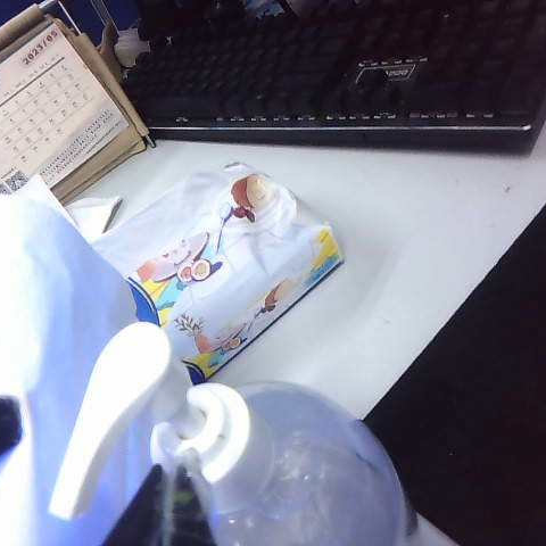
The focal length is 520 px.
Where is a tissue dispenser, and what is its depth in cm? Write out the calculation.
Pixel: (222, 267)
Opposite edges: (154, 306), (295, 199)
Apparent span = √((295 - 154)² + (306 - 199)²) = 177 px
Real span ≈ 10.4 cm
Depth = focal length × real span / apparent span = 520 × 10.4 / 177 = 30.6 cm
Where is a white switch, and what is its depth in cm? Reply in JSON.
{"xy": [121, 422], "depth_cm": 10.3}
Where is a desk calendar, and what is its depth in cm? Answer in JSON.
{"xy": [18, 114], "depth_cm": 48.7}
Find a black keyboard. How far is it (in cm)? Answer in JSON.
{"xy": [336, 68], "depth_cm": 39.8}
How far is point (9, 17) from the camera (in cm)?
68.1
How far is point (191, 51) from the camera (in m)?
0.537
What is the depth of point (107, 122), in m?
0.511
